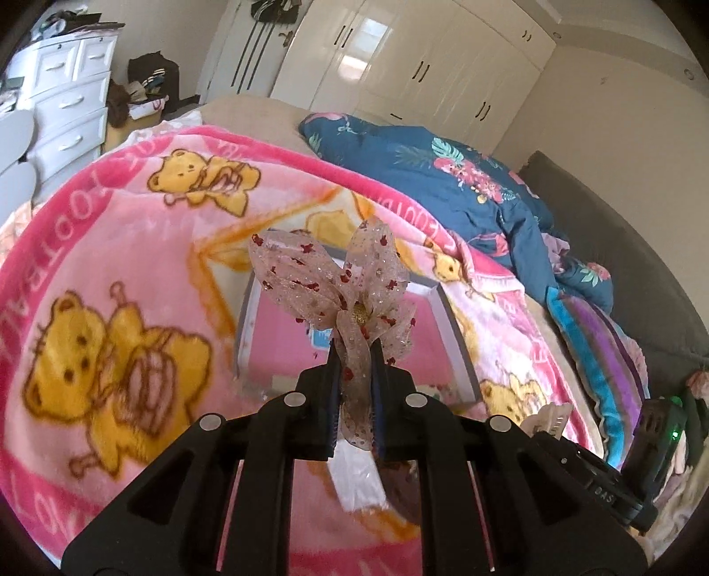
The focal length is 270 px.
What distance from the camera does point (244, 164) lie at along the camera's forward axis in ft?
1.544

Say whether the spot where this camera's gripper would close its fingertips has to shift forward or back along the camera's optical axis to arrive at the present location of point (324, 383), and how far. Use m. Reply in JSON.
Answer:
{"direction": "back", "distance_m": 0.045}

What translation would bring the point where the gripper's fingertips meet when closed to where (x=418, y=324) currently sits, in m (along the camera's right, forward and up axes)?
(0.100, 0.286, -0.030)

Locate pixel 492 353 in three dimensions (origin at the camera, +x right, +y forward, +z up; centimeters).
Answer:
(25.4, 44.6, -13.1)

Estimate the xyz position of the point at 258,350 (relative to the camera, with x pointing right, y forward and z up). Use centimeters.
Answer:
(-10.1, 26.8, -7.1)

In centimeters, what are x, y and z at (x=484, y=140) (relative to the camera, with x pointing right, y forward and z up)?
(142.5, 245.9, 155.8)

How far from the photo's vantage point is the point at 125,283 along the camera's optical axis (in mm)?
228

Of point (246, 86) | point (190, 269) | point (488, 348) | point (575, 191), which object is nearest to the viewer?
point (190, 269)

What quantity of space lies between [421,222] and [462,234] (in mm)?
155

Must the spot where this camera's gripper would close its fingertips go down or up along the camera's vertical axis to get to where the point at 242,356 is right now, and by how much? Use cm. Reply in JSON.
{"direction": "down", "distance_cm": 3.9}

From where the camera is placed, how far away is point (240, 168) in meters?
0.465

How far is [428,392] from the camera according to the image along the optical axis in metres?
0.328

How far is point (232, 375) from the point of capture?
0.784 feet

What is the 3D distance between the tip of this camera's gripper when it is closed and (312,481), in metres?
0.159

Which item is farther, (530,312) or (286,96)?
(286,96)

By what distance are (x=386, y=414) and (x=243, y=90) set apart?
10.994 ft

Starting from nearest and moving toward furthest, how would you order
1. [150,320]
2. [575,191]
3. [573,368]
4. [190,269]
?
1. [150,320]
2. [190,269]
3. [573,368]
4. [575,191]

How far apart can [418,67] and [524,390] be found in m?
2.685

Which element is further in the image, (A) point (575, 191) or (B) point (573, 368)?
(A) point (575, 191)

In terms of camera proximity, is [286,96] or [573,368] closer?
[573,368]

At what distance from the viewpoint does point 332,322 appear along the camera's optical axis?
11.7 cm

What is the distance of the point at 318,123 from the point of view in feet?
2.704

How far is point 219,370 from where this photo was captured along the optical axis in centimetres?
23.5

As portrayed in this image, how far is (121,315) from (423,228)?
589mm

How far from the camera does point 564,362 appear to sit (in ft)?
1.944

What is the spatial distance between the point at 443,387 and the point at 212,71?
11.438 ft

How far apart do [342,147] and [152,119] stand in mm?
1332
